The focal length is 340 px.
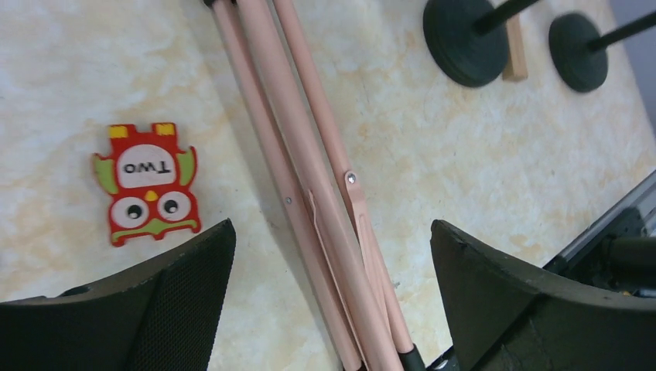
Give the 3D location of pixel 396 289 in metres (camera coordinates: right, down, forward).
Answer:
(0.053, 0.088, 0.281)

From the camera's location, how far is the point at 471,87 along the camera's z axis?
352 mm

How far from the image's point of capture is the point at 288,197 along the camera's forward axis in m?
0.23

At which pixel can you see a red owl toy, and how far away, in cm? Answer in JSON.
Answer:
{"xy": [148, 183], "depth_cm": 19.4}

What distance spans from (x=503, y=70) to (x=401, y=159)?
0.19 m

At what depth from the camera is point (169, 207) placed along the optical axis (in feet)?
0.65

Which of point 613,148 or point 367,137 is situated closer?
point 367,137

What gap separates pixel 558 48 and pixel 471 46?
6.90 inches

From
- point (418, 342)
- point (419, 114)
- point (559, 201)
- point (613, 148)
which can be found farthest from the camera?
point (613, 148)

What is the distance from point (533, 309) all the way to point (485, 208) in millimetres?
288

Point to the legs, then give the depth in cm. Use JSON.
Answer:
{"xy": [309, 178], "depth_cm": 20.6}

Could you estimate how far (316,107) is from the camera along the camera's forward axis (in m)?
0.23

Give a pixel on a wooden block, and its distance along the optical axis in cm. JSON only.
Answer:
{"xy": [514, 50], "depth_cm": 37.2}

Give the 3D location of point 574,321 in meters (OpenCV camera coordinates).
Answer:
(0.044, 0.025, 0.061)

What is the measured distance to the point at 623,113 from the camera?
49.2 centimetres

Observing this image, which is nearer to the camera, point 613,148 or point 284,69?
point 284,69

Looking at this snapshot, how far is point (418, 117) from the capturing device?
316mm

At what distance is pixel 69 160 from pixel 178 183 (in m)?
0.06

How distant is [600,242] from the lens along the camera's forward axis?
15.90 inches

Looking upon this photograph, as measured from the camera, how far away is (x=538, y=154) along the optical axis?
389mm
